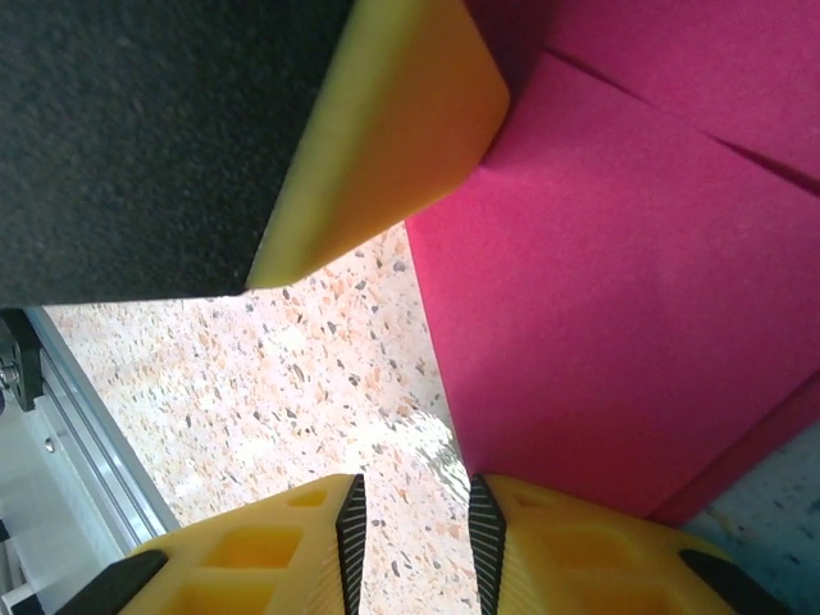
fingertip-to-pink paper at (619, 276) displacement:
Right by 2.6 centimetres, up by 4.7 centimetres, back by 0.6 centimetres.
